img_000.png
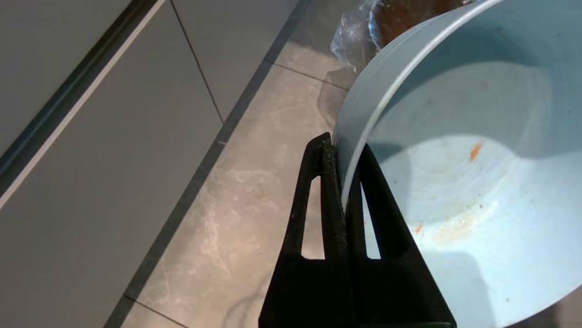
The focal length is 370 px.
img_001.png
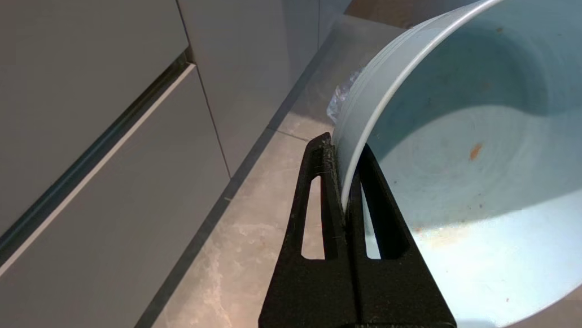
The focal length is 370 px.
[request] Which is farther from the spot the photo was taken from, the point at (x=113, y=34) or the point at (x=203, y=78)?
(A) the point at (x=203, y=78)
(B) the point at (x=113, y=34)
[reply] (A)
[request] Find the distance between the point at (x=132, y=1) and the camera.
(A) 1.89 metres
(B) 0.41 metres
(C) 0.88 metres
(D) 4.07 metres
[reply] (B)
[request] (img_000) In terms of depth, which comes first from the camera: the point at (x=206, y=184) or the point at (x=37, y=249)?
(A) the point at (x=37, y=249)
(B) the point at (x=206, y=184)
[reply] (A)
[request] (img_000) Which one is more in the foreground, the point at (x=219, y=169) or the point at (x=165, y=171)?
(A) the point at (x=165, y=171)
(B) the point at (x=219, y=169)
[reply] (A)
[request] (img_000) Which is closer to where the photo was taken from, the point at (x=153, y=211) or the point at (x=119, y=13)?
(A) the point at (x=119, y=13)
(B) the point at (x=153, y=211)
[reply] (A)
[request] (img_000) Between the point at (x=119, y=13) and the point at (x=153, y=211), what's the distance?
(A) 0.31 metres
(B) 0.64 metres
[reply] (A)
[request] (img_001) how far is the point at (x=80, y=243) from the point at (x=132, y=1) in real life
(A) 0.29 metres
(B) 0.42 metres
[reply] (A)
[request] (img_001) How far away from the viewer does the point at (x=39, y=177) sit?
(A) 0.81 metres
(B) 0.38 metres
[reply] (B)
